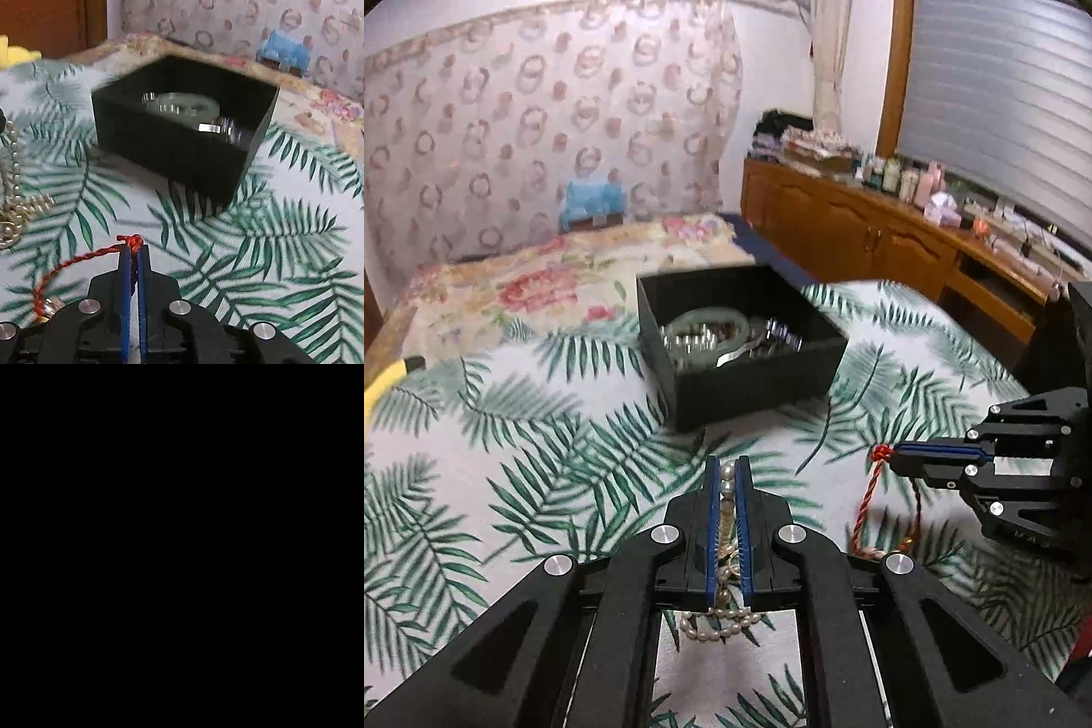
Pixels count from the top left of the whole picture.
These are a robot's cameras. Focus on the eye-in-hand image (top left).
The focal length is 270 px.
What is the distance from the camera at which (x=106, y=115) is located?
0.203m

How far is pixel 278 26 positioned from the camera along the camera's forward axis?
5.400 ft

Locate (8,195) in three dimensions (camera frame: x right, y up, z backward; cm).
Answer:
(-13.6, -1.0, -18.1)

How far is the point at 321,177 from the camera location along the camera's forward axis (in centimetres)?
24.3

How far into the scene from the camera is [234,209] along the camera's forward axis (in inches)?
7.99

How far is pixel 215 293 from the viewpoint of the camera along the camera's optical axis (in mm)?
153

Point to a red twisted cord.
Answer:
(87, 257)

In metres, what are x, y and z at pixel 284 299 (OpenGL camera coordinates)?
(0.069, -0.074, -0.154)

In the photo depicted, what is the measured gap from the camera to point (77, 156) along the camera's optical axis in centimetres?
22.4

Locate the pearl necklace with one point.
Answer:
[8,194]

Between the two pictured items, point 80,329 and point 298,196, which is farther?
point 298,196

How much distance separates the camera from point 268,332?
0.069 metres

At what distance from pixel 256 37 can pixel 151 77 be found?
6.186 feet

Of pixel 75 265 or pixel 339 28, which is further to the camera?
pixel 339 28

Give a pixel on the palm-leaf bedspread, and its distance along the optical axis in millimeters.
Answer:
[289, 242], 186 millimeters

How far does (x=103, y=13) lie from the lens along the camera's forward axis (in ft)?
6.300

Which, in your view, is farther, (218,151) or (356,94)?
(356,94)

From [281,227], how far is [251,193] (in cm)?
3.8

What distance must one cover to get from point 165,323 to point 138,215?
117 millimetres

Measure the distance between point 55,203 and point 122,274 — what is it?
11.6cm
